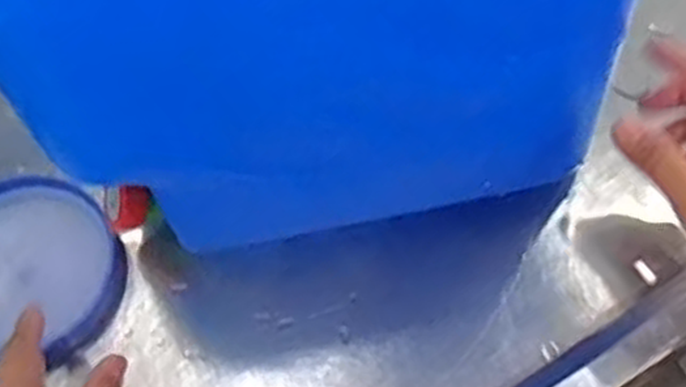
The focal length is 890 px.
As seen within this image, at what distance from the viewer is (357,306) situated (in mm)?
560

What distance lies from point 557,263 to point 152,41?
1.017 feet

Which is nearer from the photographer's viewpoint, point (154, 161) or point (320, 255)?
point (154, 161)

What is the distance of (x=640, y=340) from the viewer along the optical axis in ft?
1.702

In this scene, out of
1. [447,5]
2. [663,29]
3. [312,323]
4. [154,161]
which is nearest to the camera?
[447,5]

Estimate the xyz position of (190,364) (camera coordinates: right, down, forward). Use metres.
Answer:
(-0.093, 0.104, 0.556)

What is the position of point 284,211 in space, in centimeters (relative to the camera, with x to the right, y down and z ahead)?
(-3.2, 1.0, 49.6)

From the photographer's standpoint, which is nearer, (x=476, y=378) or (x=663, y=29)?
(x=476, y=378)

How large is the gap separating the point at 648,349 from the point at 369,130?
0.225 meters

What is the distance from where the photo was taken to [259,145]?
1.410 feet

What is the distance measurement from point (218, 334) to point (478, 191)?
0.184 metres

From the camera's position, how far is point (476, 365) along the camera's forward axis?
1.764 ft

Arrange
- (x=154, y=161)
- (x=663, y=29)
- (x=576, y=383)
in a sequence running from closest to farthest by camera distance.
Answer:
1. (x=154, y=161)
2. (x=576, y=383)
3. (x=663, y=29)

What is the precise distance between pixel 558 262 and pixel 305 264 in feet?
0.528

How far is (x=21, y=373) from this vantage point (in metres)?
0.449

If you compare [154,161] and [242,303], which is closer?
[154,161]

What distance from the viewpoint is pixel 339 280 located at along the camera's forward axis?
0.567 meters

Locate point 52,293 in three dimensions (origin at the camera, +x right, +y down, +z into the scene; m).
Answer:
(-0.182, 0.062, 0.572)

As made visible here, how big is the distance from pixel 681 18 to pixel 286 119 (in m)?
0.369

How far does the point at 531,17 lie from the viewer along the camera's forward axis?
0.376 meters

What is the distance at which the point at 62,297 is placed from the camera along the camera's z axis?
1.883 feet

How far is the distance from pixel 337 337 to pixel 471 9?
26.3 cm

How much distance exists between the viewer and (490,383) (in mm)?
533
